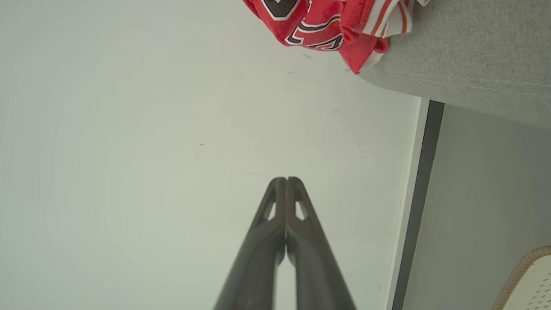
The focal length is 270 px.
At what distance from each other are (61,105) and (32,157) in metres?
0.149

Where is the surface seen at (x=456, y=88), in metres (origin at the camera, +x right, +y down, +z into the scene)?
(0.145, -0.054, 0.206)

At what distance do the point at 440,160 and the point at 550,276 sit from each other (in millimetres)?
399

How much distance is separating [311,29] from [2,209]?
0.850 meters

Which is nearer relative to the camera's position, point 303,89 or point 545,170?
point 545,170

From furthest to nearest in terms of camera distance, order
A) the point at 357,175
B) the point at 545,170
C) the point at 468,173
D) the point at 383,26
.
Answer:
the point at 357,175, the point at 468,173, the point at 545,170, the point at 383,26

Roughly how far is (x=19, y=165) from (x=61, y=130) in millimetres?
139

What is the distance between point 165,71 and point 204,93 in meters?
0.087

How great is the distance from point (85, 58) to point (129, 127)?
0.153 m

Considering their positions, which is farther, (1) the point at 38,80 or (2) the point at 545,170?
(1) the point at 38,80

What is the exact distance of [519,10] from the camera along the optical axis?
124 millimetres

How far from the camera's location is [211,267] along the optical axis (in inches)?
30.25

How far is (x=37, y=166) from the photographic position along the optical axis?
63.3 cm

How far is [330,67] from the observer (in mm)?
595

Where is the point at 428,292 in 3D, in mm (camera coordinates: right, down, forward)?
(442, 396, 707)

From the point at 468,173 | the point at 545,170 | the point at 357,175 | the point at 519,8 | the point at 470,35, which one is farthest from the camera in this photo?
the point at 357,175

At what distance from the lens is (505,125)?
468mm

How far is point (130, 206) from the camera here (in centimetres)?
68.6

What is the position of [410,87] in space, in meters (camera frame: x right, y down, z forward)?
(0.144, -0.073, 0.282)

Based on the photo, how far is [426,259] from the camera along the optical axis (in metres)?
0.717

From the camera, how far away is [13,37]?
0.538m

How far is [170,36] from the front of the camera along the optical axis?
0.564 metres

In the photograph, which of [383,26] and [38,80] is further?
[38,80]
